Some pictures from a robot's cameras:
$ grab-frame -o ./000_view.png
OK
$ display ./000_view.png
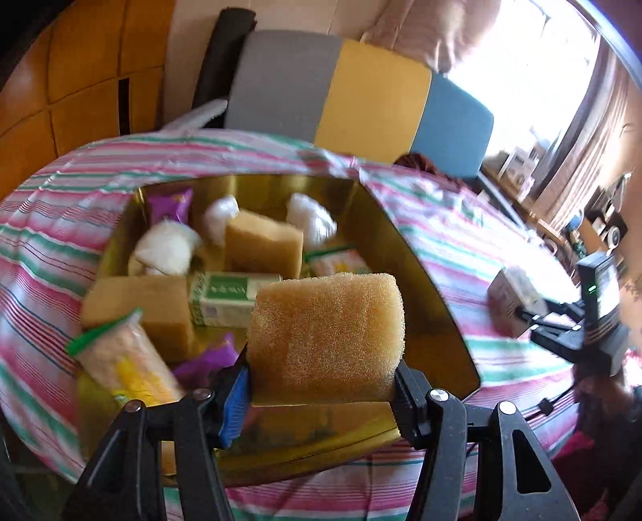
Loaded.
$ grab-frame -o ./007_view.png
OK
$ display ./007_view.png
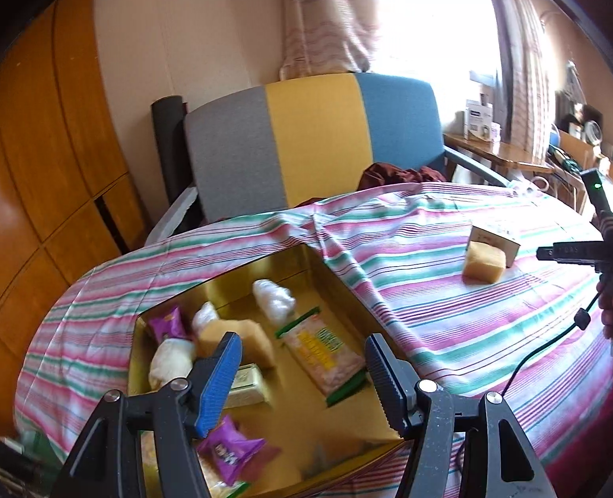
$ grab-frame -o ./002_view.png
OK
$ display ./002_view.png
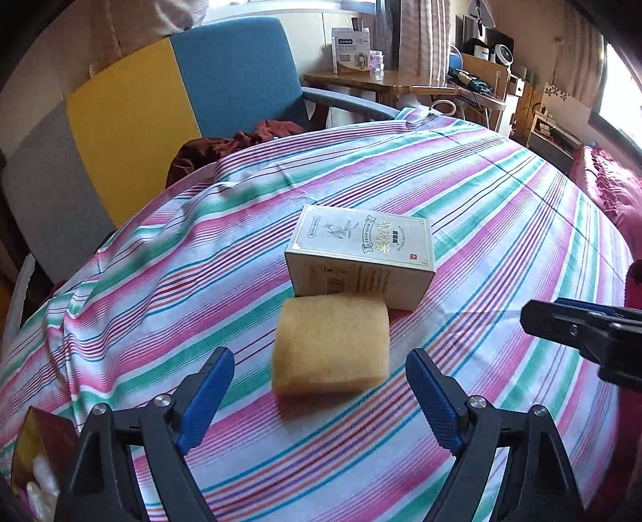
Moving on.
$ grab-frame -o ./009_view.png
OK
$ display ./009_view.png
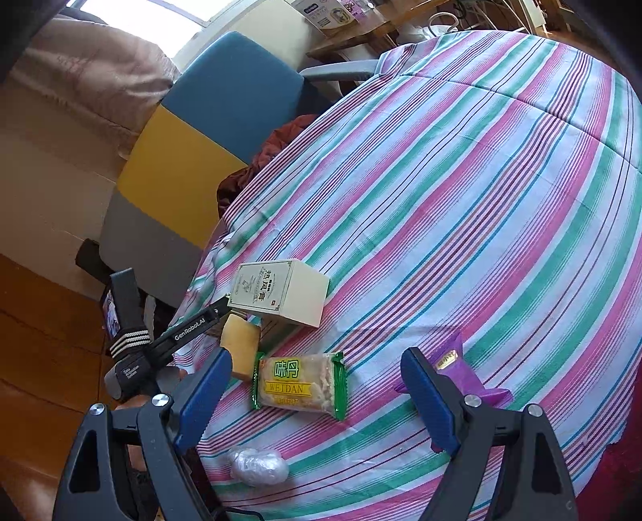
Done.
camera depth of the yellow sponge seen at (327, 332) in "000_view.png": 97 millimetres.
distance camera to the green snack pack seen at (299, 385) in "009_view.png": 196 millimetres.
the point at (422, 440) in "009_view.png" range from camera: 132 millimetres.
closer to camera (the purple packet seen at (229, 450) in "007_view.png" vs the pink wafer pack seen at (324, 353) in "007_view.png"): The purple packet.
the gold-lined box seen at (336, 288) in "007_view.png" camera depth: 290 millimetres.
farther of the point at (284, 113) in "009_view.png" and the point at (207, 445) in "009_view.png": The point at (284, 113) in "009_view.png".
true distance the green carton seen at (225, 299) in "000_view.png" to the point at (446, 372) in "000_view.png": 195 millimetres.
